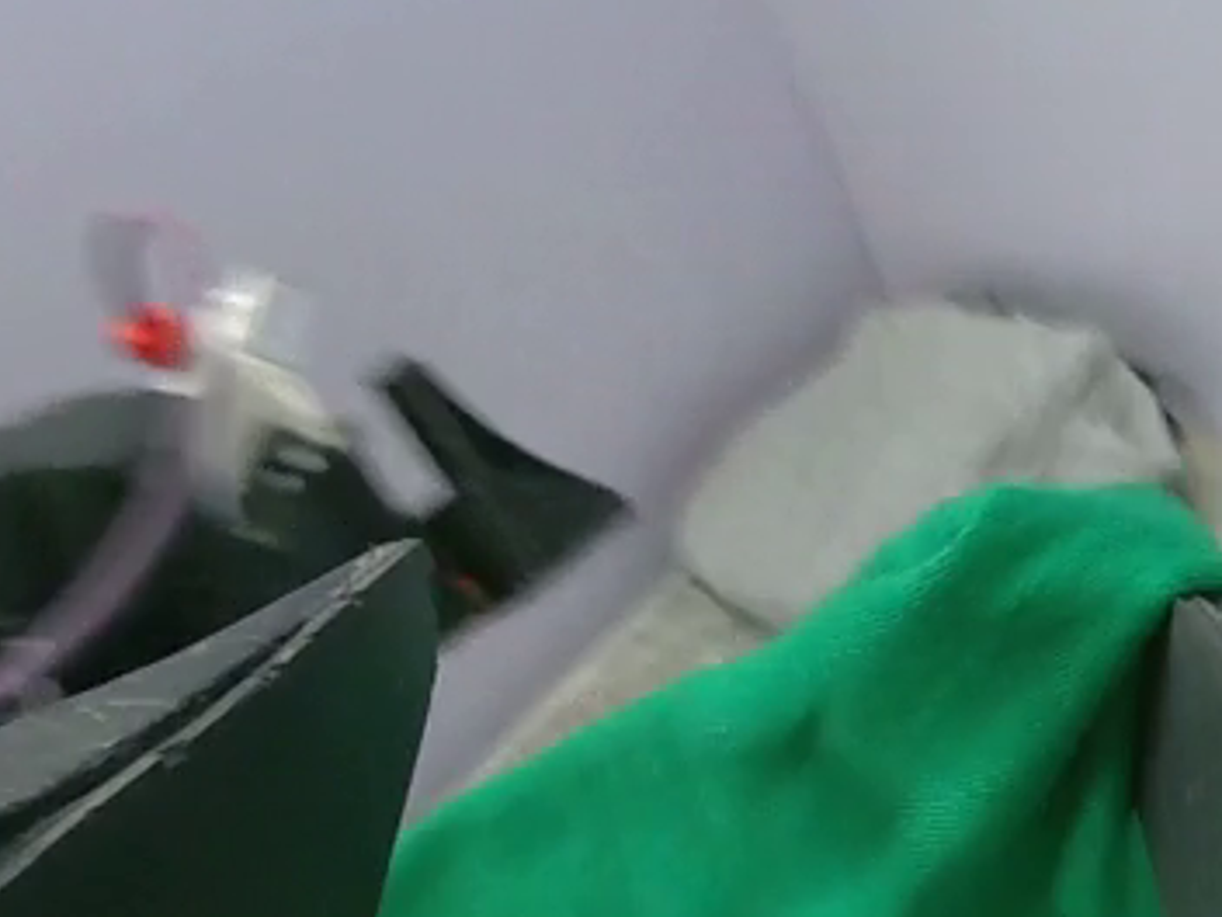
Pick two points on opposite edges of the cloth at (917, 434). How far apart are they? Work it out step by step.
Real span ~ 31.0 cm
Opposite edges: (682, 524), (1116, 358)
Span in pixels = sqrt((1116 - 682)**2 + (524 - 358)**2) = 465 px
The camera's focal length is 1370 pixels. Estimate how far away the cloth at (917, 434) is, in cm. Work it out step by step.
Depth = focal length * real span / span in pixels = 1370 * 31.0 / 465 = 91.3 cm
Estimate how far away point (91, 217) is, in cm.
69.4
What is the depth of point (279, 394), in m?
0.49
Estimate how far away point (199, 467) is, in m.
0.42
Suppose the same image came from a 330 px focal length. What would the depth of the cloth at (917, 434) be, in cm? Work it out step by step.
Depth = focal length * real span / span in pixels = 330 * 31.0 / 465 = 22.0 cm
